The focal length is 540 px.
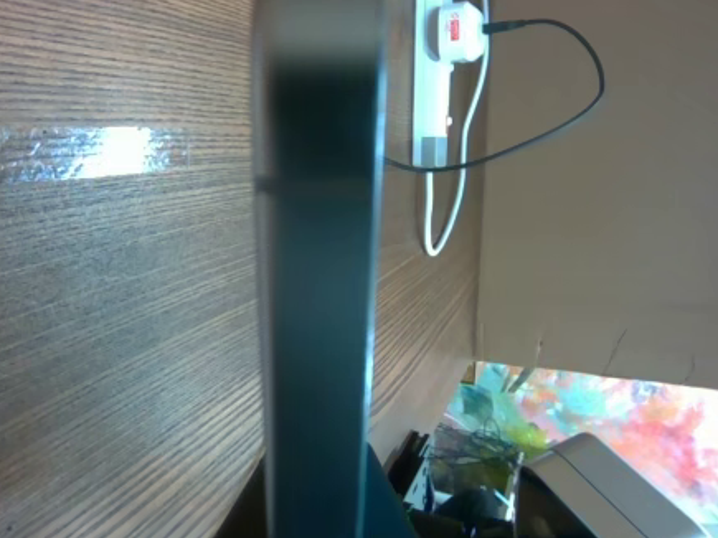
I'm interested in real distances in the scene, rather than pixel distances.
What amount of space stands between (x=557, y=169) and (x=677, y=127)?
16.4 cm

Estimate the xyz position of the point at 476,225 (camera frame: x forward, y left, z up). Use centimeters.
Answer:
(88.5, -18.8, 7.0)

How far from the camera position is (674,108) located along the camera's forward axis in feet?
2.553

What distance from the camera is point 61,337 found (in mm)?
180

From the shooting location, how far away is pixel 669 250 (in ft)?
2.714

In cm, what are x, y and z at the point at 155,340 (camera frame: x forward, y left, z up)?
(22.4, 8.7, -3.1)

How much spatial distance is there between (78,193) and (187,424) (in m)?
0.121

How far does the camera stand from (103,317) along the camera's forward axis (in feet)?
0.645

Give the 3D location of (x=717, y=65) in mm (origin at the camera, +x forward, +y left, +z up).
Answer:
(748, -477, 272)

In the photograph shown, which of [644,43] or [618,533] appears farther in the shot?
[644,43]

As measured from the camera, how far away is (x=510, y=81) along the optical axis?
851 millimetres

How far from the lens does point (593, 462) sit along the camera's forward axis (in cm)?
14.0

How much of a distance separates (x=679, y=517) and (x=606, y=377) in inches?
33.95

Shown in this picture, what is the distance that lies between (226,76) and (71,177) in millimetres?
103

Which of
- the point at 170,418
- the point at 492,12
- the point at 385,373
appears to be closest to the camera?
the point at 170,418

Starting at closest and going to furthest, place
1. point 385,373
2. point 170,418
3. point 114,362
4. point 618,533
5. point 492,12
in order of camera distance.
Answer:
point 618,533 → point 114,362 → point 170,418 → point 385,373 → point 492,12

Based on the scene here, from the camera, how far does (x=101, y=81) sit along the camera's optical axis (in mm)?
187

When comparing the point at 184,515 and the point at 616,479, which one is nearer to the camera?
the point at 616,479

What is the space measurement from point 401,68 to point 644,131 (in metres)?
0.486

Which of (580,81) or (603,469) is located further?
(580,81)

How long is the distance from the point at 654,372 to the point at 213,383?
835 mm

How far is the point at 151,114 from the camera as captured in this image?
21.1 centimetres

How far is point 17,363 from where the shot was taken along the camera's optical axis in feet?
0.542
